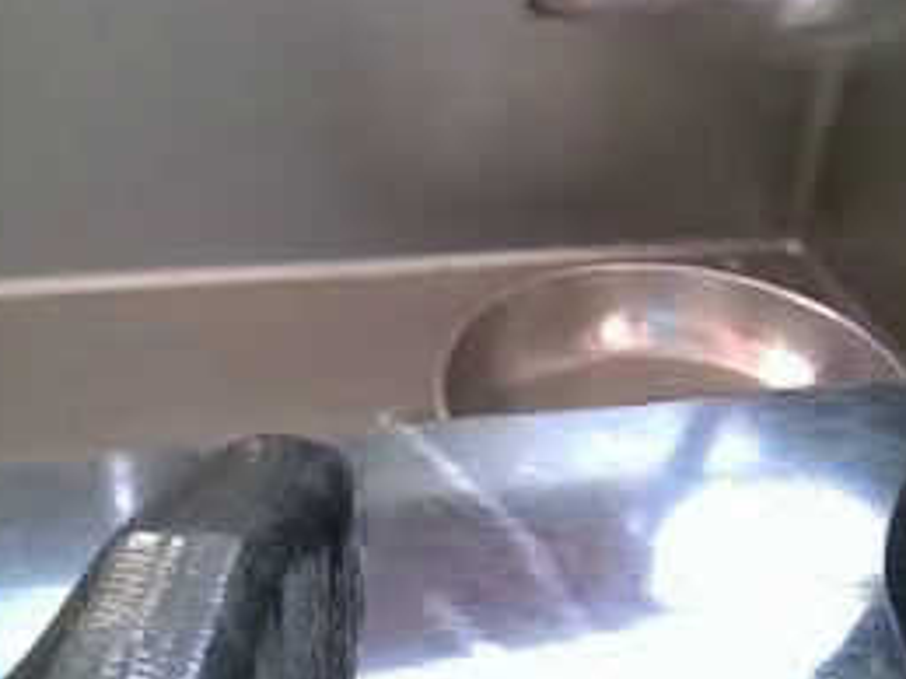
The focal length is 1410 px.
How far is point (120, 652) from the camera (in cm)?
6.8
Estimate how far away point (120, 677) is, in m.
0.066
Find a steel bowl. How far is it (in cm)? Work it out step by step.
Pixel: (631, 334)
Edge pixels: (451, 346), (846, 318)
Apparent span = sqrt((846 - 451)^2 + (346 - 318)^2) = 396 px
True span ≈ 15.4 cm
Depth = focal length * true span / apparent span = 1410 * 15.4 / 396 = 54.8 cm
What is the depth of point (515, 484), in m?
0.133
